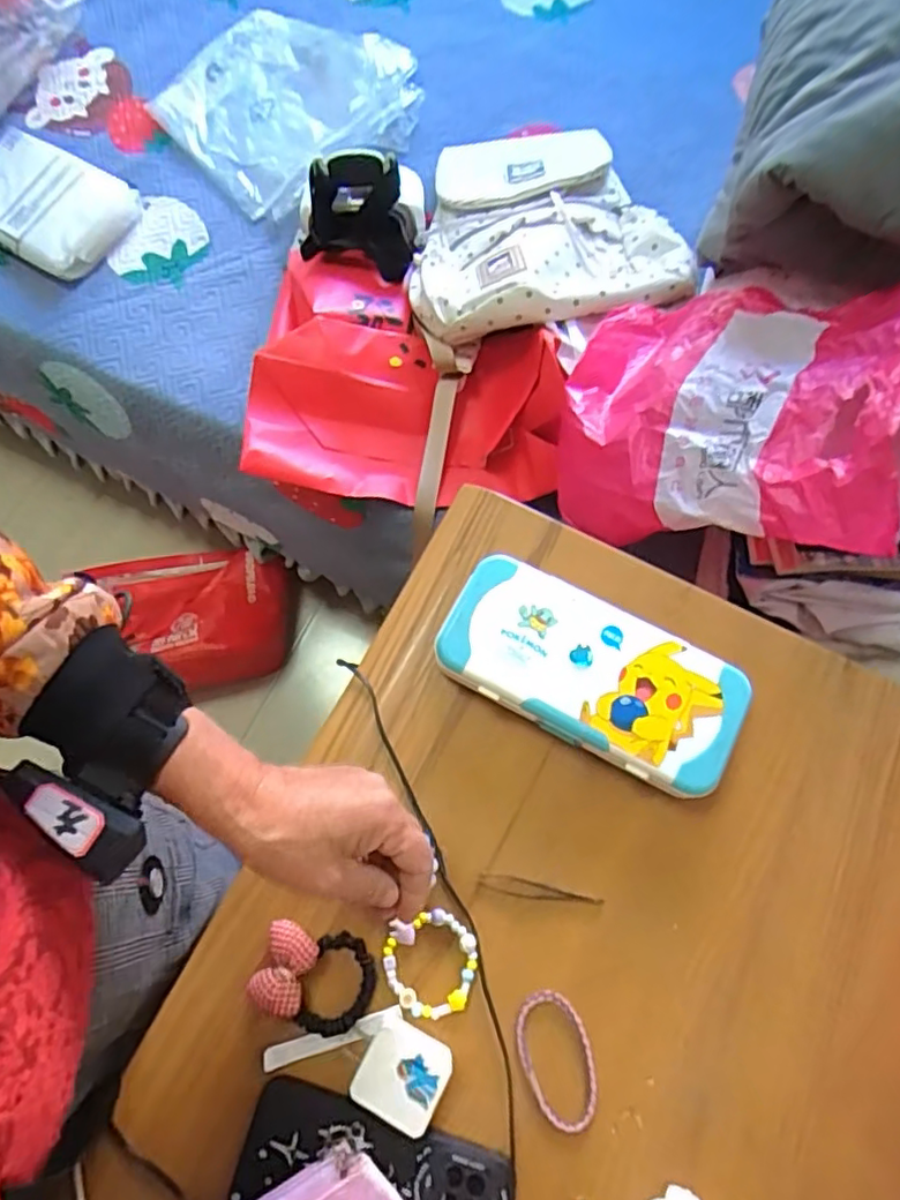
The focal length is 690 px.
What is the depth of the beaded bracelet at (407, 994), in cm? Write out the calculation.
Endpoints: (432, 908), (431, 1021)
Physical span ~ 7.4 cm
Span in the image = sqrt((432 - 431)**2 + (1021 - 908)**2) = 113 px
Depth = focal length * physical span / span in the image = 690 * 7.4 / 113 = 45.2 cm
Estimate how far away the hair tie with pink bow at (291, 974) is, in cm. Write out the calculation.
Endpoints: (254, 973), (366, 1015)
Physical span ~ 7.7 cm
Span in the image = sqrt((366 - 254)**2 + (1015 - 973)**2) = 120 px
Depth = focal length * physical span / span in the image = 690 * 7.7 / 120 = 44.3 cm
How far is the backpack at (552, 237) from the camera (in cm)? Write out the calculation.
Endpoints: (411, 310), (670, 223)
Physical span ~ 33.4 cm
Span in the image = sqrt((670 - 411)**2 + (310 - 223)**2) = 273 px
Depth = focal length * physical span / span in the image = 690 * 33.4 / 273 = 84.4 cm
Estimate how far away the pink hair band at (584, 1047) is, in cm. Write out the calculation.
Endpoints: (536, 991), (579, 1134)
Physical span ~ 9.5 cm
Span in the image = sqrt((579 - 536)**2 + (1134 - 991)**2) = 149 px
Depth = focal length * physical span / span in the image = 690 * 9.5 / 149 = 44.0 cm
